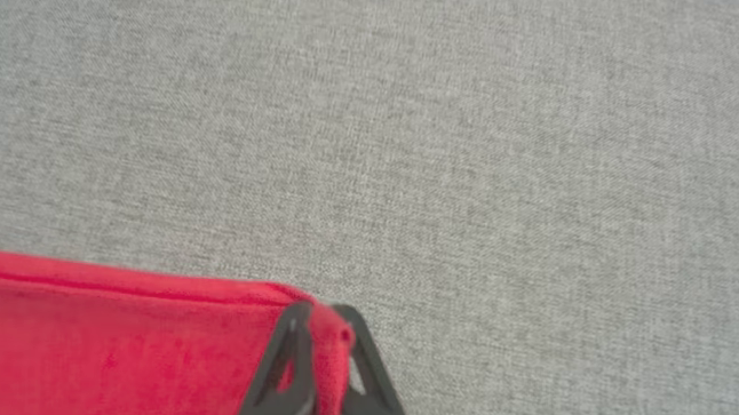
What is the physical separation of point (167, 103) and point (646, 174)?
0.501 ft

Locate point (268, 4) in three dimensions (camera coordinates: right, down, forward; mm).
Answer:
(-35, -70, 198)

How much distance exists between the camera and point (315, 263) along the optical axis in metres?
0.15

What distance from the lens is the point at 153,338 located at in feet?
0.42

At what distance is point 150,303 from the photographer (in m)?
0.13

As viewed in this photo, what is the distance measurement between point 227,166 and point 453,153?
0.07 m

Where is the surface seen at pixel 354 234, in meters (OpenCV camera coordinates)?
(-0.005, 0.008, 0.161)

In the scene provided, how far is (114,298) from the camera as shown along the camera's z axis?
13.3 centimetres

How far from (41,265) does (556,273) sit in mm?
143

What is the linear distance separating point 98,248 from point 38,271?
0.02 meters

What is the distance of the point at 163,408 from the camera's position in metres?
0.12

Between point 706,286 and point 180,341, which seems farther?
point 706,286

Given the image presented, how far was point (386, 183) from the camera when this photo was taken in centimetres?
17.1

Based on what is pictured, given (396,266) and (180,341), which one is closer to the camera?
(180,341)

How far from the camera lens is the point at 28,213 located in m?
0.15

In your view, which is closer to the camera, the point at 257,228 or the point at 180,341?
the point at 180,341

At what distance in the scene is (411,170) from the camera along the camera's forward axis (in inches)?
6.88

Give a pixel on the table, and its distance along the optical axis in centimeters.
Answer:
[597, 202], 18.2 centimeters
